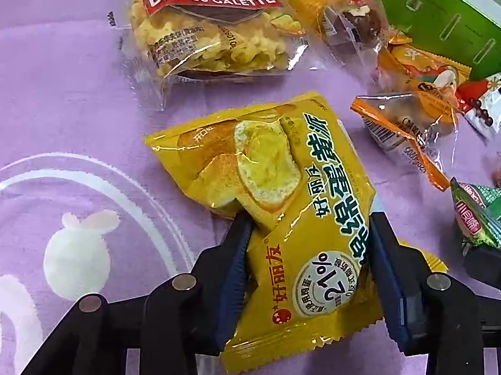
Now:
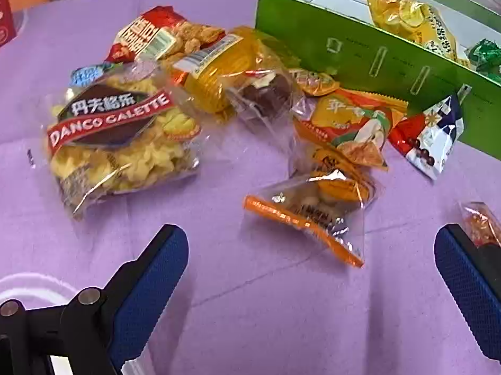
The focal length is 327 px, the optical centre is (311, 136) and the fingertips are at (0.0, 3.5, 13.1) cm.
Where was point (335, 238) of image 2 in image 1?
[428, 157]
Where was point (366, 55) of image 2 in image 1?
[441, 19]
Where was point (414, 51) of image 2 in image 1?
[485, 23]
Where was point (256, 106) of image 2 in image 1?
[353, 29]
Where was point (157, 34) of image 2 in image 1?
out of view
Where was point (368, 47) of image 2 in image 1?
[444, 12]
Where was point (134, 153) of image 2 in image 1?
[242, 34]
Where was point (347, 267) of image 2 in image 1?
[425, 194]
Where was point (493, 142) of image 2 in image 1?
out of view
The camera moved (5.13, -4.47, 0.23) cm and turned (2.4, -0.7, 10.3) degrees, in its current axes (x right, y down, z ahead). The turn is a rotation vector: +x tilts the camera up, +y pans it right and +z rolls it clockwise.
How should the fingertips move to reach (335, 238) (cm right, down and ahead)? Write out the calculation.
In image 1: (428, 157)
Lens distortion: small
Without the rotation = (428, 157) rotated by (-2.4, 0.7, -10.3) degrees = (436, 149)
Shift in x = 436 - 335 = 101 px
Pixels from centre = 436 - 311 = 125 px
Depth = (focal length * move right - pixels from centre * move ahead) / shift = (327 * 5.13 - 125 * 0.23) / 101 = (1677.51 - 28.75) / 101 = 1648.76 / 101 = 16.3 cm
Right of the camera ~ 1.3 cm
Down from the camera ~ 5.3 cm
From the fingertips = (right, down, depth) - fingertips = (1.3, 5.3, 16.3) - (0.0, 3.5, 13.1) = (1.3, 1.8, 3.2) cm
Between the fingers? no
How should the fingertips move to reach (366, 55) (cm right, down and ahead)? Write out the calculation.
In image 1: (441, 19)
Lens distortion: too large to triangulate
Depth ~ 24.9 cm
Right of the camera ~ 4.4 cm
Down from the camera ~ -6.4 cm
From the fingertips = (right, down, depth) - fingertips = (4.4, -6.4, 24.9) - (0.0, 3.5, 13.1) = (4.4, -9.9, 11.8) cm
Between the fingers? no
